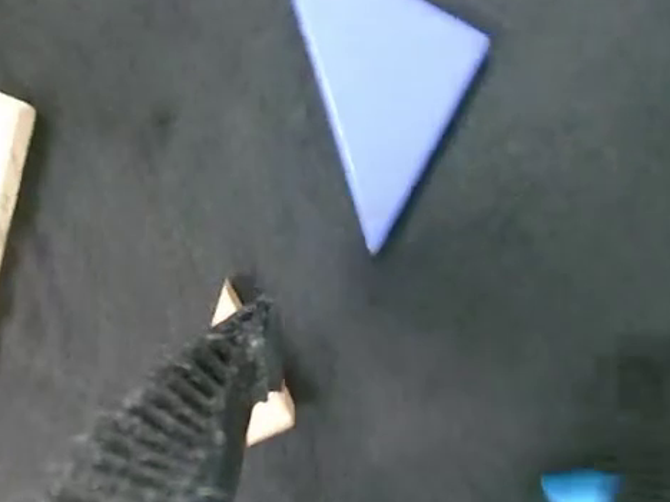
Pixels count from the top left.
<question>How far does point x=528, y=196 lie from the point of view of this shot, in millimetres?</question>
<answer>157mm</answer>
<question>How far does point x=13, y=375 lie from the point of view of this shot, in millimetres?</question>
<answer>155mm</answer>
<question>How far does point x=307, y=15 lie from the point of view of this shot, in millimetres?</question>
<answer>134mm</answer>
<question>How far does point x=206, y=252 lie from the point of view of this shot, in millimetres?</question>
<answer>152mm</answer>
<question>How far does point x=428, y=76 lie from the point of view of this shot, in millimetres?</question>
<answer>139mm</answer>
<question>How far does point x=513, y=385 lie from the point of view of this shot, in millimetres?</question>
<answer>164mm</answer>
